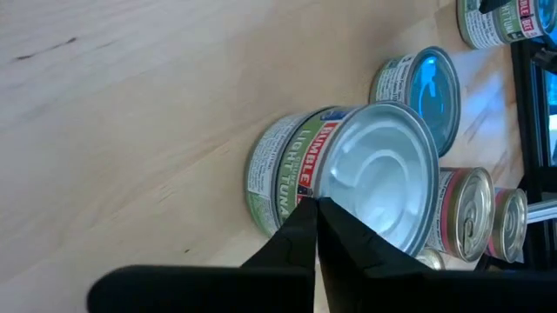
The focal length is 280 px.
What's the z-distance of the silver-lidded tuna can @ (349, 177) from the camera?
4.6 in
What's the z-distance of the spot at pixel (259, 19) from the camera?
5.9 in
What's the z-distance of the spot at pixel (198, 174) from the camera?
5.4 in
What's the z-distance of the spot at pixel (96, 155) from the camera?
4.4 in
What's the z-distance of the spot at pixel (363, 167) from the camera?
4.7 in
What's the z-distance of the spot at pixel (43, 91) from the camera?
3.9 in
